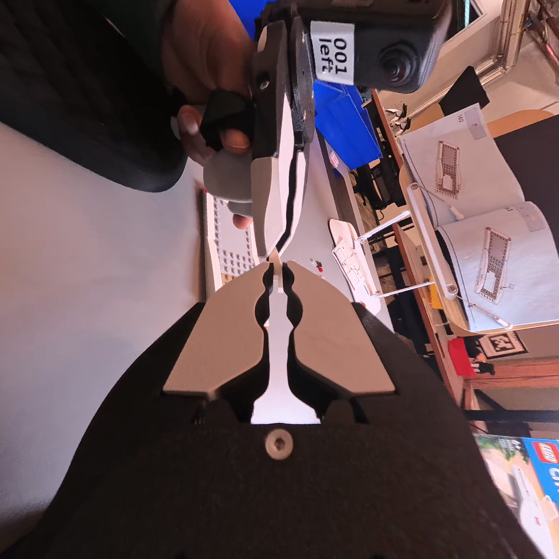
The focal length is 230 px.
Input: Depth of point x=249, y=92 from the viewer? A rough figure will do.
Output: ~0.15 meters
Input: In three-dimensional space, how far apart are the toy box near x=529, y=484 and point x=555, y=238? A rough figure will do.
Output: ~0.42 meters
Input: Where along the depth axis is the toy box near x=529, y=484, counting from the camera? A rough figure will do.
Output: ~0.41 meters
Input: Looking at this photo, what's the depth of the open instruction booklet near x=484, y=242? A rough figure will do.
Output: ~0.36 meters
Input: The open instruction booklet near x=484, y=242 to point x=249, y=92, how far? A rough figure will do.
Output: ~0.40 meters
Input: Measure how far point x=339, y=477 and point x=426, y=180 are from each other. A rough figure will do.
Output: ~0.49 meters
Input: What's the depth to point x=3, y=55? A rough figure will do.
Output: ~0.12 meters
